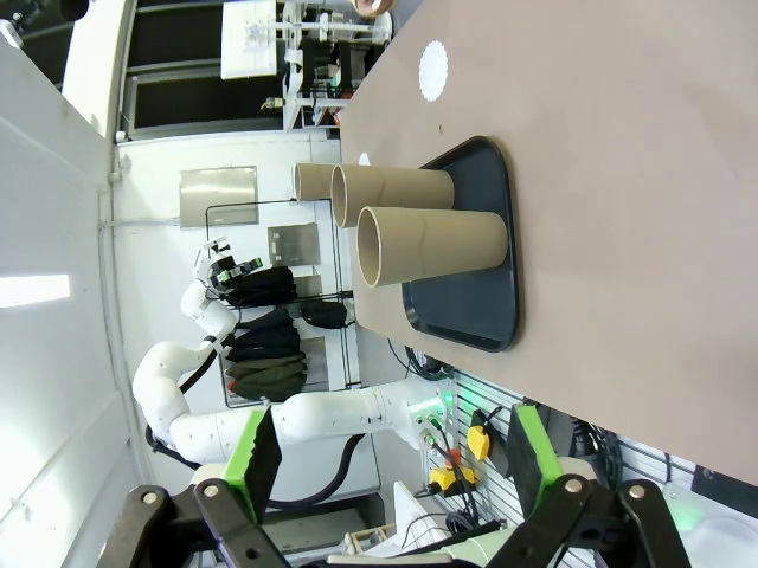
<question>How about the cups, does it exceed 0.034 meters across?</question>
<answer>yes</answer>
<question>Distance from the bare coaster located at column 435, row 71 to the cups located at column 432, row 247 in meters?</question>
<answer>0.327 meters</answer>
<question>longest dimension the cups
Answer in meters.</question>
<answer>0.174 meters</answer>
